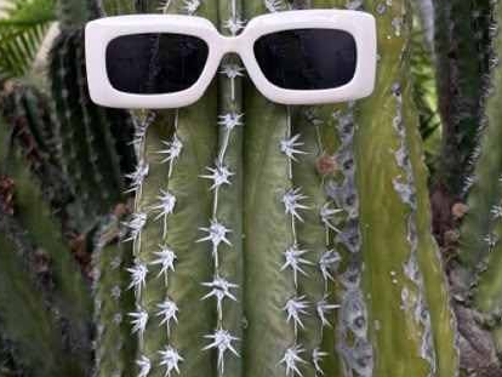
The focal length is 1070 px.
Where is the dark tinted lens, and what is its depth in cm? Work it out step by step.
Position in the image: (307, 57)
Edges: (255, 56), (355, 58)
Span in pixels = sqrt((355 - 255)**2 + (58 - 56)**2) = 100 px
Physical span ~ 5.1 cm
Distance from the camera = focal length * physical span / span in pixels = 1070 * 5.1 / 100 = 54.6 cm
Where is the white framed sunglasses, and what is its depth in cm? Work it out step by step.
Position in the image: (200, 50)
Edges: (86, 62), (375, 52)
Span in pixels = sqrt((375 - 86)**2 + (62 - 52)**2) = 289 px
Physical span ~ 14.5 cm
Distance from the camera = focal length * physical span / span in pixels = 1070 * 14.5 / 289 = 53.7 cm
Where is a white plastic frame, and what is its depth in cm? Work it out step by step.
Position in the image: (224, 47)
Edges: (86, 57), (375, 50)
Span in pixels = sqrt((375 - 86)**2 + (57 - 50)**2) = 289 px
Physical span ~ 14.5 cm
Distance from the camera = focal length * physical span / span in pixels = 1070 * 14.5 / 289 = 53.7 cm
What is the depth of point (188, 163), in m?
0.55
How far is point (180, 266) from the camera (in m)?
0.54
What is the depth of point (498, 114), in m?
0.80
